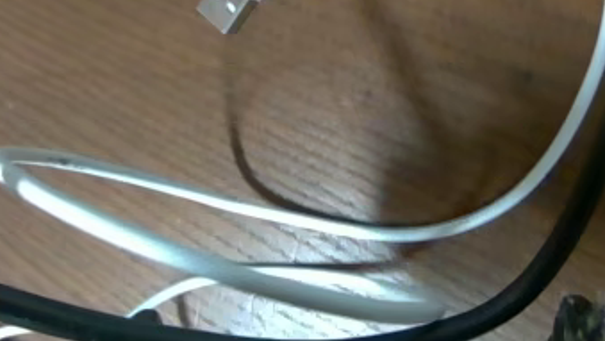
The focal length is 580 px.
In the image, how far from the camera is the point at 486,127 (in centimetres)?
13.4

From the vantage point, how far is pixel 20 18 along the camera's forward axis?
187mm

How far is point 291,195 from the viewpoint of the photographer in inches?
6.04

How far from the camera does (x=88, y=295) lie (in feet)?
0.59

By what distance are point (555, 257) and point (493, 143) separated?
0.097ft

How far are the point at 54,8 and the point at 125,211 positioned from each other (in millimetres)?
67

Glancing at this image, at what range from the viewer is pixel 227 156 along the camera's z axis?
0.16 m

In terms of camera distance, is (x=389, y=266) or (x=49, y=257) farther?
(x=49, y=257)

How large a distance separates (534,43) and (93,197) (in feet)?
0.43

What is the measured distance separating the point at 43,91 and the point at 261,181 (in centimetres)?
7.9

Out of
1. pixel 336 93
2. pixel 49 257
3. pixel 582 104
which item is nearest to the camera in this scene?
pixel 582 104

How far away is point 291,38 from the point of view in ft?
0.50

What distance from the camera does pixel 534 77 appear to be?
0.13 metres

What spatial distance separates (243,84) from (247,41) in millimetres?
12

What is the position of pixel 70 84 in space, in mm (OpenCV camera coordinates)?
(-70, -26, 180)

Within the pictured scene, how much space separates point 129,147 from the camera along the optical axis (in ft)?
0.56

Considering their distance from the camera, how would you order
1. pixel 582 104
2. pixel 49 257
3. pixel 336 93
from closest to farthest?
pixel 582 104 < pixel 336 93 < pixel 49 257

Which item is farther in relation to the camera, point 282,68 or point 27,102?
point 27,102

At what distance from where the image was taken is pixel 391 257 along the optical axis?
5.65 inches

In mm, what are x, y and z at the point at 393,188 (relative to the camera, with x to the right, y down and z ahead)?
(23, 4, 143)

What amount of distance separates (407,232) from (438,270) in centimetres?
1.2

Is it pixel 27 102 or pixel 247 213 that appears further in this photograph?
pixel 27 102

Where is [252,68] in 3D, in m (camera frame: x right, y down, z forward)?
(-0.013, -0.027, 0.157)
